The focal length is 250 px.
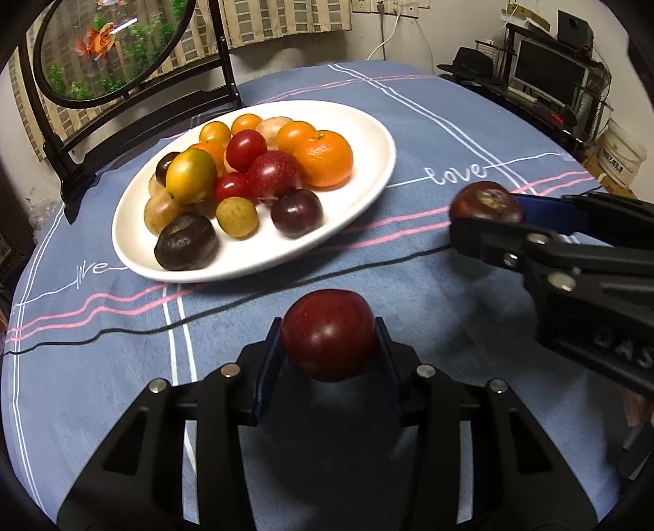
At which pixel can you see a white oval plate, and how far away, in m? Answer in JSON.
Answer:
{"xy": [368, 135], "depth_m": 0.206}

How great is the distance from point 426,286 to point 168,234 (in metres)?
0.16

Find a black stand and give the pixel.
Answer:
(48, 131)

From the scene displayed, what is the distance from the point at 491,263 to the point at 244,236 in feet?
0.47

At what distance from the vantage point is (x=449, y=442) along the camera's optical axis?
45 millimetres

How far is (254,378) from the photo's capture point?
75 mm

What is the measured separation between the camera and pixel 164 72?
52.0 cm

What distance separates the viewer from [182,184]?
0.466ft

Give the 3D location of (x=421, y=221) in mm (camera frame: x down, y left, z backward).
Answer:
(-27, -68, -169)

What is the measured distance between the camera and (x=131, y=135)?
282mm

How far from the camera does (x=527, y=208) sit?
101mm

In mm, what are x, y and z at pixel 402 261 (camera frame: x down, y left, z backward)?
(1, -47, -153)

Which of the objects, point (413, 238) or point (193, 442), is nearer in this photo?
point (193, 442)

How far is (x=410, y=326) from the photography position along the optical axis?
0.13m

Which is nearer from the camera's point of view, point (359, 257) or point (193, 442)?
point (193, 442)

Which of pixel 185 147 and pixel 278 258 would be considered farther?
pixel 185 147

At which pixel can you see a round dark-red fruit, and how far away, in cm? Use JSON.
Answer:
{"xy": [329, 333], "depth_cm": 9.2}

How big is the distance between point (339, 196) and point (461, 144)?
161 mm

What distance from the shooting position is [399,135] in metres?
0.24

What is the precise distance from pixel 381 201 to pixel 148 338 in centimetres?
19.6
